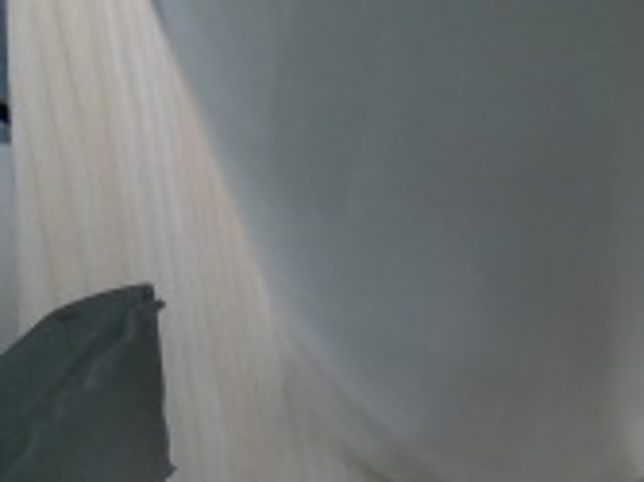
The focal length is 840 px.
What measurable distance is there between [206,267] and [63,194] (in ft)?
0.138

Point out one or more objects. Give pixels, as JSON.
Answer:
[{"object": "tumbler wall", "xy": [522, 121]}]

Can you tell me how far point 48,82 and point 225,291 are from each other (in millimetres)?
85

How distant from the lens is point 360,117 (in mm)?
74

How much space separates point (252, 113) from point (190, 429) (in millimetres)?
86

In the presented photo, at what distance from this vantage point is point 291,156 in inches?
3.28

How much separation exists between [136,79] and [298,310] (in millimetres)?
121

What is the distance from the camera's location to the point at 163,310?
0.558ft

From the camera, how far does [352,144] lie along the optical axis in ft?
0.255

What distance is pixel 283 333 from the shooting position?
0.531ft

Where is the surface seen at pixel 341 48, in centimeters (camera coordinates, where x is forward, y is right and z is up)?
(6.9, 0.2, 1.6)

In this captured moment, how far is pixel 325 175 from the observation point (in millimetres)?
83

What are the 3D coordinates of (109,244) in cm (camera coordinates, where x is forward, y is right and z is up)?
(18.2, -4.4, -0.1)

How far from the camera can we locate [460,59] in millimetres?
67

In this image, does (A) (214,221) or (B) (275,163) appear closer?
(B) (275,163)

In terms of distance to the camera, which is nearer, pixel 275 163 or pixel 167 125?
pixel 275 163

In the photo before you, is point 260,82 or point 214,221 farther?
point 214,221

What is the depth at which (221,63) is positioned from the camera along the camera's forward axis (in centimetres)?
8.0
